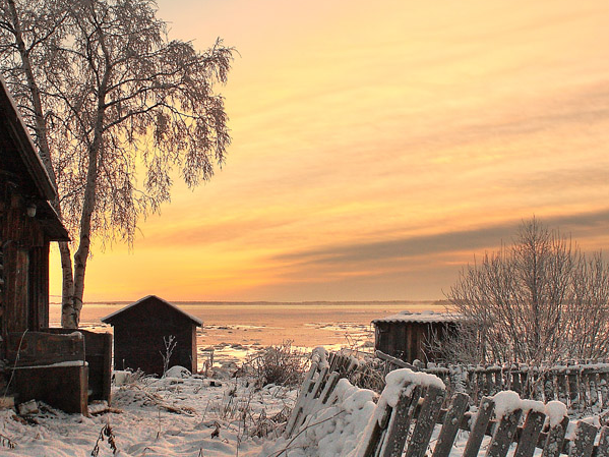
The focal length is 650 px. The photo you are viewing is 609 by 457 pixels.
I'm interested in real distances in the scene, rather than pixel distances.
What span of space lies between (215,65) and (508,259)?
9905 millimetres

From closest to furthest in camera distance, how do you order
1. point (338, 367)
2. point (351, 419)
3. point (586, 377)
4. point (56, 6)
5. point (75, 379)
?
point (351, 419)
point (338, 367)
point (75, 379)
point (586, 377)
point (56, 6)

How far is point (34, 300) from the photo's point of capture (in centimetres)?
1085

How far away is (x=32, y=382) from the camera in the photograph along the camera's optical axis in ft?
32.1

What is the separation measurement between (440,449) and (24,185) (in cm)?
916

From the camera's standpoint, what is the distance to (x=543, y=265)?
701 inches

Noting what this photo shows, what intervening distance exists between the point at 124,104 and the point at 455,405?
55.0 ft

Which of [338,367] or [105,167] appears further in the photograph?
[105,167]

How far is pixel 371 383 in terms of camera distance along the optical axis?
281 inches

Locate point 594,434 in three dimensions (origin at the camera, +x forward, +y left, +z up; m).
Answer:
(3.29, -1.44, -1.03)

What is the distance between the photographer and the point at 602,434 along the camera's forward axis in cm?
328

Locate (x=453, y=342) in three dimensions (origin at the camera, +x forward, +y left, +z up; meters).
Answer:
(19.85, -4.51, -3.48)

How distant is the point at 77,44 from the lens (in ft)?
59.1

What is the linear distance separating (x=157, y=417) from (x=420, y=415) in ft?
24.8

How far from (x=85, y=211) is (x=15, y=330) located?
7.93 m

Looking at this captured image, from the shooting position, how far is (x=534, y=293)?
17.7 m

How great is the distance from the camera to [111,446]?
7.49 m

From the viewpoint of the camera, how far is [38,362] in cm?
990

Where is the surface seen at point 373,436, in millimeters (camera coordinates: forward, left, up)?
(3755, -398, -1213)

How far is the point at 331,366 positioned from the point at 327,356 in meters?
0.77

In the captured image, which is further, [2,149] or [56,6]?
[56,6]

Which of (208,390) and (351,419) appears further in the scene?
(208,390)

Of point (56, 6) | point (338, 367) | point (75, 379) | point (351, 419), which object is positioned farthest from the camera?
point (56, 6)
